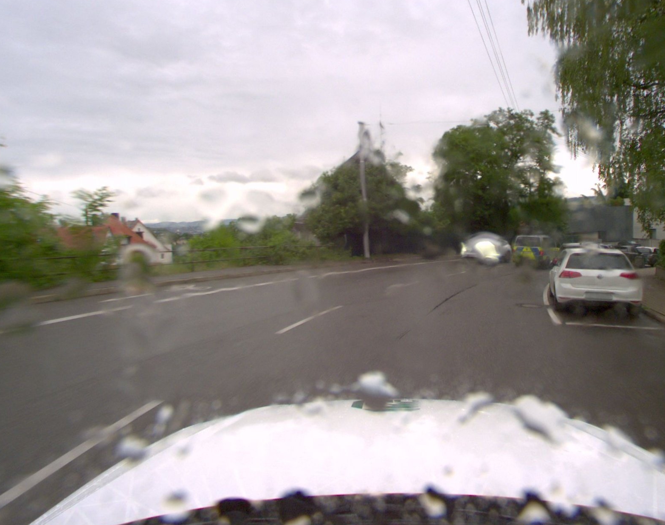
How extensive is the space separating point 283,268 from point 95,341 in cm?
1176

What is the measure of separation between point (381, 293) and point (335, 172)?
18.2 metres

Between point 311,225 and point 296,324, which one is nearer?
point 296,324

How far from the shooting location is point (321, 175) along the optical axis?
29.4 m

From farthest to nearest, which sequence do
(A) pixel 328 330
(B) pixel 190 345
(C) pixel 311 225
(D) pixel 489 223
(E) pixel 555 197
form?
1. (E) pixel 555 197
2. (D) pixel 489 223
3. (C) pixel 311 225
4. (A) pixel 328 330
5. (B) pixel 190 345

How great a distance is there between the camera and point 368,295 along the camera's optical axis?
11494 millimetres

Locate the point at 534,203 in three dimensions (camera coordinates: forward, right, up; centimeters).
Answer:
(3615, 1895, 538)

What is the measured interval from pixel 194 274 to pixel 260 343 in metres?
9.51

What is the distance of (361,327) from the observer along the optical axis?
745 cm

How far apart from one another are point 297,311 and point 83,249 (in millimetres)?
8330

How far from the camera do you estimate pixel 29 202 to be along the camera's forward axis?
11074 millimetres

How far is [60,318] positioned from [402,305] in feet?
22.1

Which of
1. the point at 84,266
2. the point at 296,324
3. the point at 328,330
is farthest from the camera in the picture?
the point at 84,266

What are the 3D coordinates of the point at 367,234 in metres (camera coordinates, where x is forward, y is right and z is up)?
(26.14, 2.39, 1.78)

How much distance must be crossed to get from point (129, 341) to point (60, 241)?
8261 millimetres

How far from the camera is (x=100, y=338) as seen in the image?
675 cm

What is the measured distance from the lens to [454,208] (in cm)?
4050

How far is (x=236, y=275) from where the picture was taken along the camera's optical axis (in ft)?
52.4

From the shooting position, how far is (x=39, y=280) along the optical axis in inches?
445

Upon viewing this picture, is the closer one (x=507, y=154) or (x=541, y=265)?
(x=541, y=265)

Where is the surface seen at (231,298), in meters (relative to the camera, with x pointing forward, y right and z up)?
(10.72, -2.42, -0.85)

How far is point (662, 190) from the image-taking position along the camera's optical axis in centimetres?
1244
